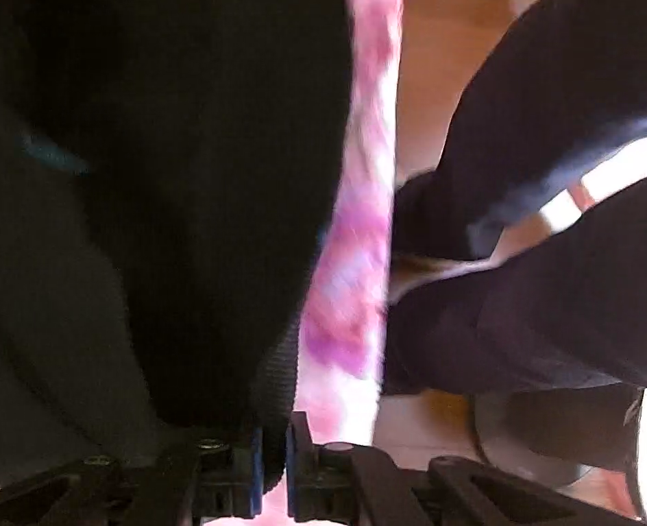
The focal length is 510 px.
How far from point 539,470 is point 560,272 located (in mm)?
575

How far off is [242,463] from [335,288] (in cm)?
14.4

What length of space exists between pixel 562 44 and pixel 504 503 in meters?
0.38

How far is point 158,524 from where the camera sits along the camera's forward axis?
2.65 inches

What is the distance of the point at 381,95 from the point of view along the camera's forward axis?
0.864 ft

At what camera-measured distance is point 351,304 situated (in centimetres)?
24.5

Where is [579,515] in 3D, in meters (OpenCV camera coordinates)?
(0.043, 0.039, 0.068)

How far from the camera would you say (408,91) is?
0.89 meters

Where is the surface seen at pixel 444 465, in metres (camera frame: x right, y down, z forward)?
(0.025, 0.040, 0.094)

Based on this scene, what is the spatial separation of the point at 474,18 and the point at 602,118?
2.272 ft

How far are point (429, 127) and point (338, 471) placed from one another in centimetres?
85.7

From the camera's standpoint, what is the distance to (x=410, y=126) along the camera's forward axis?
0.89 metres

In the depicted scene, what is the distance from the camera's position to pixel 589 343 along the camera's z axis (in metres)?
0.34

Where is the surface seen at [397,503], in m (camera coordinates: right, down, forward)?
(0.013, 0.040, 0.077)

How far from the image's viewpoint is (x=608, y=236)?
0.31m

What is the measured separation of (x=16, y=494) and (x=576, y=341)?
0.38 meters

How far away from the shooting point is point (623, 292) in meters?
0.29

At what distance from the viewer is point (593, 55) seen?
32.2cm
